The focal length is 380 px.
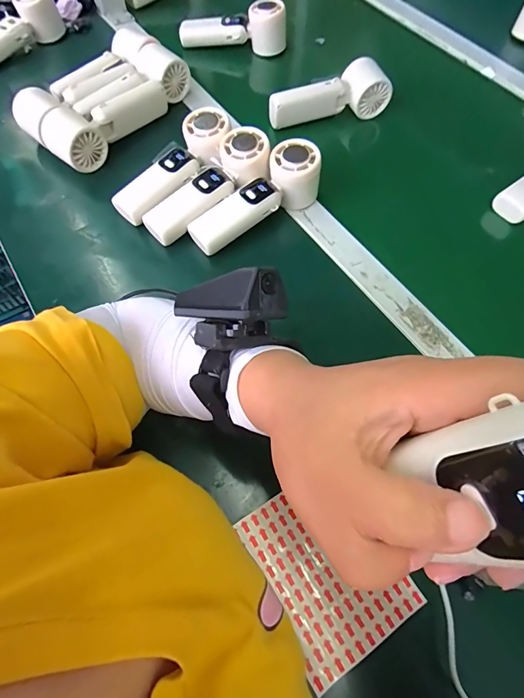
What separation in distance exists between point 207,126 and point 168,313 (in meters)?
0.284

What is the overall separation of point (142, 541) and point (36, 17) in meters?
0.779

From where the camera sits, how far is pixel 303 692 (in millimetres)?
211

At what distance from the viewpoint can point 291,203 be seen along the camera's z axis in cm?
45.2

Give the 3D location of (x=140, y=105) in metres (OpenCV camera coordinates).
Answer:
(-0.158, -0.317, 0.499)

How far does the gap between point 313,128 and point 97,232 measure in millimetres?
339

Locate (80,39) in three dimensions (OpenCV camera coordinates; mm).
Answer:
(-301, -515, 637)

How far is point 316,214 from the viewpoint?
45.8 cm

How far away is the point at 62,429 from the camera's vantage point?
0.216 m

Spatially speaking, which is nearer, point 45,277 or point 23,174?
point 45,277

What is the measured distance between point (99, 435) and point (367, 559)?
0.186 metres

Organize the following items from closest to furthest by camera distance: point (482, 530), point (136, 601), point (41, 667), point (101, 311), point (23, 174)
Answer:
point (482, 530) → point (41, 667) → point (136, 601) → point (101, 311) → point (23, 174)

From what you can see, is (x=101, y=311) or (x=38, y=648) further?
(x=101, y=311)

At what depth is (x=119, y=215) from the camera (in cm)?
45.3

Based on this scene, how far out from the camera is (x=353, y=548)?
0.116 m

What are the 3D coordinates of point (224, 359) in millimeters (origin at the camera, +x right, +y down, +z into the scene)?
(-21, 6, 211)

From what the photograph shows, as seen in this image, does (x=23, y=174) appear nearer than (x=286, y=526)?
No

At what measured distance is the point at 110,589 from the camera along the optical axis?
0.576 ft

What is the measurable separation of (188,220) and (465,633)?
1.437 feet

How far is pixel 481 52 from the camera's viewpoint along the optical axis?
62.1 cm

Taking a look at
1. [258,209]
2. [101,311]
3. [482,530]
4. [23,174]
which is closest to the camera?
[482,530]

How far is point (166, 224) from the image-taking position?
41.7 centimetres

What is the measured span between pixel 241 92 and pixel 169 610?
0.779 metres
